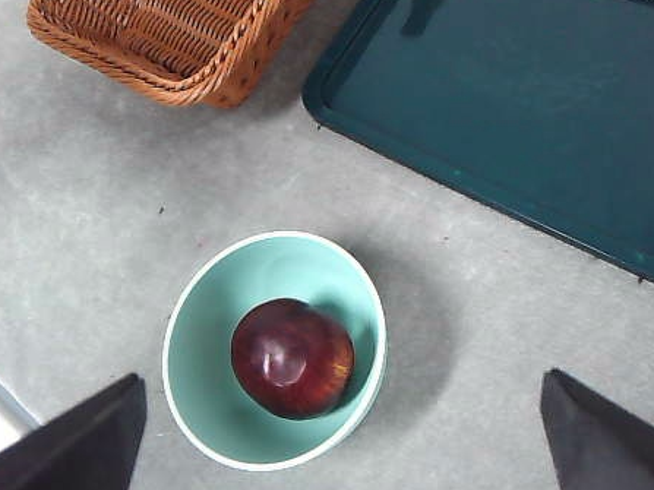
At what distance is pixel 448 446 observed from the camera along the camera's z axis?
0.339 metres

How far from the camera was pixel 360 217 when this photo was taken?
1.321 ft

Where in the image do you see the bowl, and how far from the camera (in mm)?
(201, 414), 355 mm

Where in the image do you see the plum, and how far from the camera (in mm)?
(291,356), 327 mm

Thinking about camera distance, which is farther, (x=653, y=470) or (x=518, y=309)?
(x=518, y=309)

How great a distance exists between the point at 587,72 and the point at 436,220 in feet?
0.404

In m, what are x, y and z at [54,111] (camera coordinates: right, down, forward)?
(-0.213, -0.105, 0.524)

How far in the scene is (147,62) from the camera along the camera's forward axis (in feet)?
1.596

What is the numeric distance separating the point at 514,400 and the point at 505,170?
12.9 centimetres

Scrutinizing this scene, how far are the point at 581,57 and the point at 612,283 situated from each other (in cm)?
13.9

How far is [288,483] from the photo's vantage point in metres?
0.360

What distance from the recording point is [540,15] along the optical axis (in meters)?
0.405

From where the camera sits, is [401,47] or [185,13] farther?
[185,13]

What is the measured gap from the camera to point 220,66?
40.0 cm

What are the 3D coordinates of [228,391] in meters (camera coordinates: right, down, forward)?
(-0.055, 0.083, 0.375)

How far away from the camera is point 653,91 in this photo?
36.4 cm

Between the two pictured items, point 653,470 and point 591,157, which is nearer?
point 653,470

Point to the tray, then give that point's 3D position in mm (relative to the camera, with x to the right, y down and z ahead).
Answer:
(566, 106), at (139, -81, 378)

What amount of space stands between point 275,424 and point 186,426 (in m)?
0.048

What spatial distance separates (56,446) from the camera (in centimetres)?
9.5
